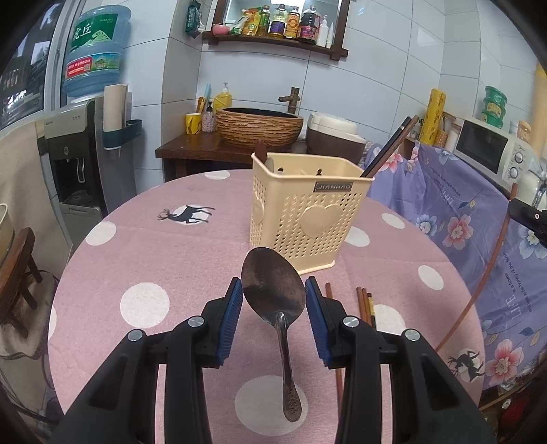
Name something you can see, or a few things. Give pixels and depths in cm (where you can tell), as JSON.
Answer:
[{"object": "water dispenser", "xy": [75, 161]}, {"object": "metal spoon", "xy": [274, 290], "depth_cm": 11.6}, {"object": "pink dotted table", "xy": [144, 260], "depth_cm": 26.5}, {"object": "cream perforated utensil basket", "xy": [308, 215], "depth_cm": 22.6}, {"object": "woven basin", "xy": [260, 126], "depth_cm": 68.7}]

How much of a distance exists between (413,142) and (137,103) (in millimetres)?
1425

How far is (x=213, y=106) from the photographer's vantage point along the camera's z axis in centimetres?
92.4

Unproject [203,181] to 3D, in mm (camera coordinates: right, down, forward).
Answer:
(-175, -117, 488)

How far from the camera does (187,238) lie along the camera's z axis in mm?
319

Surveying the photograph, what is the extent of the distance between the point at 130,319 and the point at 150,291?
0.050m

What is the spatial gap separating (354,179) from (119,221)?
1.299 feet

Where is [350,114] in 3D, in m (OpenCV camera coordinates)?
(0.437, -0.654, 1.013)

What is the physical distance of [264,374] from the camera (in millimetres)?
174

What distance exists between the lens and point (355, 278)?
301 millimetres

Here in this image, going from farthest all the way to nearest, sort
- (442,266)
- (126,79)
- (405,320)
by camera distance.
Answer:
(126,79)
(442,266)
(405,320)

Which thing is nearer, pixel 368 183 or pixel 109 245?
pixel 368 183

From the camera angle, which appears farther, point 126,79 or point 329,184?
point 126,79

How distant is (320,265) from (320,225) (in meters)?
0.088

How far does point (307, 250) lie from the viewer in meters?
0.268

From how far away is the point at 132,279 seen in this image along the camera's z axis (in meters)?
0.233

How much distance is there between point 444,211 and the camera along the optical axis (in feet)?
2.297

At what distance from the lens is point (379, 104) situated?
3.136 feet
